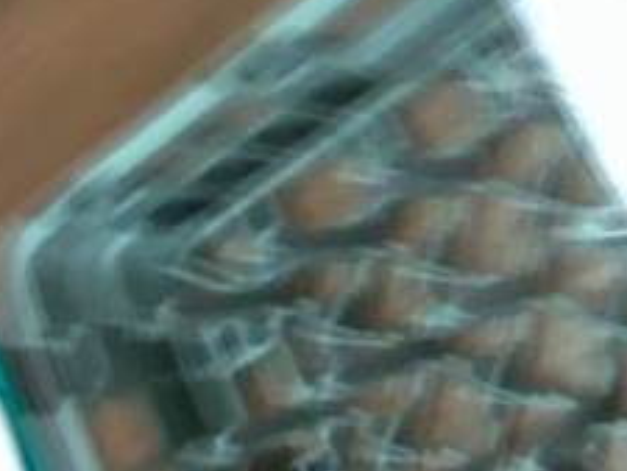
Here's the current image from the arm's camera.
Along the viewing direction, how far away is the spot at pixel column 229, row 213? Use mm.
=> 423 millimeters
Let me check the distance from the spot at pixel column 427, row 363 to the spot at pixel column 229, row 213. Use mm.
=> 115 millimeters
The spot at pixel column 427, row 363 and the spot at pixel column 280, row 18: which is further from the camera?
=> the spot at pixel column 427, row 363
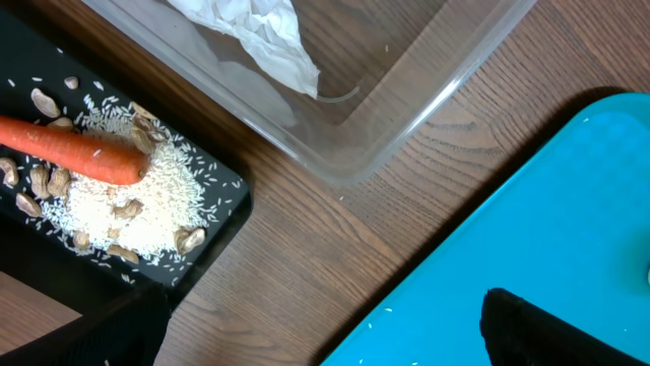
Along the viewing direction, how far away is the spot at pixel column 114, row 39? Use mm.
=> 238 millimeters
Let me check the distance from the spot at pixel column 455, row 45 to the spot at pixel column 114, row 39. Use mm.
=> 247 millimeters
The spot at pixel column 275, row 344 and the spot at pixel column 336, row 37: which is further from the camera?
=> the spot at pixel column 275, row 344
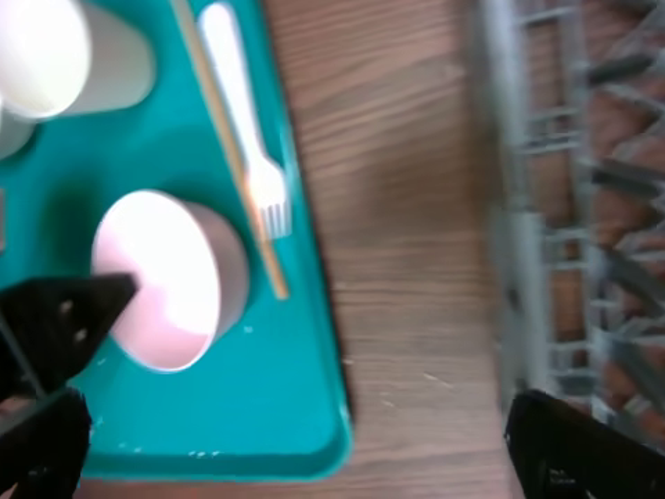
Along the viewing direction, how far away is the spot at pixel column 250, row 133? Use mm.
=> 299 millimeters
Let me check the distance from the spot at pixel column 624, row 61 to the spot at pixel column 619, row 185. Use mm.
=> 67 millimeters
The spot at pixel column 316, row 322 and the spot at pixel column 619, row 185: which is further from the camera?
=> the spot at pixel column 316, row 322
